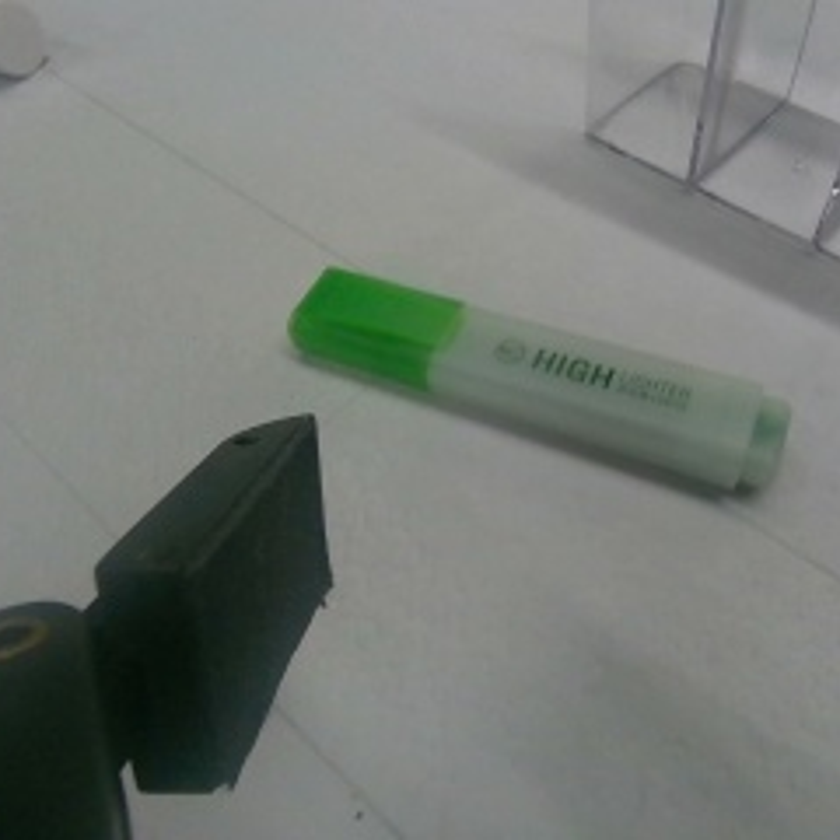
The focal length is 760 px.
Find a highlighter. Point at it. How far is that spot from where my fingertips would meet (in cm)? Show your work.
Where the fingertips would meet: at (583, 463), depth ~ 11.2 cm
Highlighter: at (652, 411), depth ~ 16.8 cm
Ahead = object depth - fingertip depth = 16.8 - 11.2 = 5.6 cm
Right of the fingertips ~ 2.0 cm
Down from the fingertips ~ -0.8 cm
Straight-line distance = sqrt(ahead**2 + right**2 + down**2) = sqrt(5.6**2 + 2.0**2 + (-0.8)**2) = 6.0 cm
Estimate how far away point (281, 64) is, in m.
0.28
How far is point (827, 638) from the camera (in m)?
0.15
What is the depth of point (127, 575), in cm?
6.4
